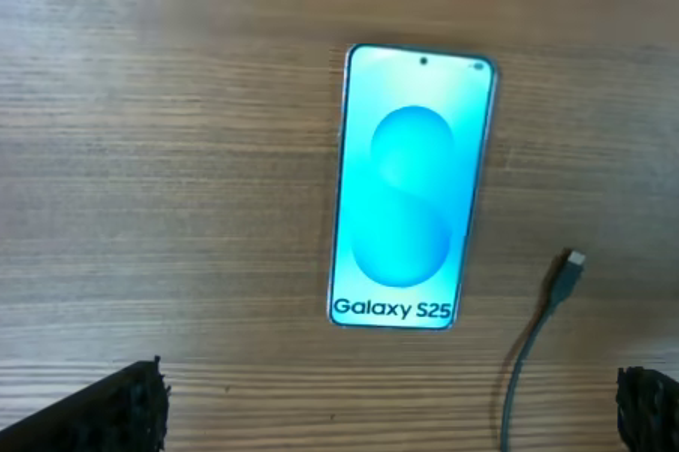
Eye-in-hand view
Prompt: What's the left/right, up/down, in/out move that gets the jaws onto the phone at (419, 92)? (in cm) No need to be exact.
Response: right by 1; up by 2; forward by 16

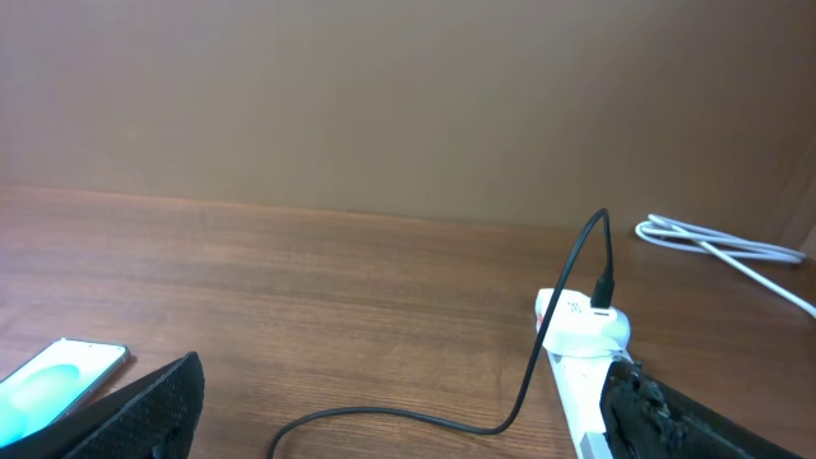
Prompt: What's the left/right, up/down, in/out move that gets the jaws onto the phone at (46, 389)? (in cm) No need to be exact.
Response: left by 26; down by 16; forward by 15

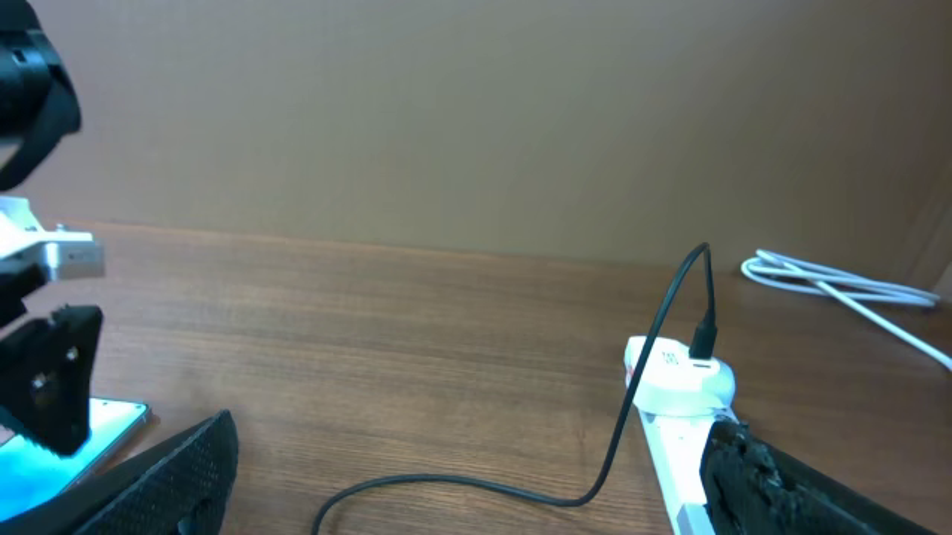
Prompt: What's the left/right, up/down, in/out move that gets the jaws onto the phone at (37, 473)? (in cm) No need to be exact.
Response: left by 26; down by 16; forward by 14

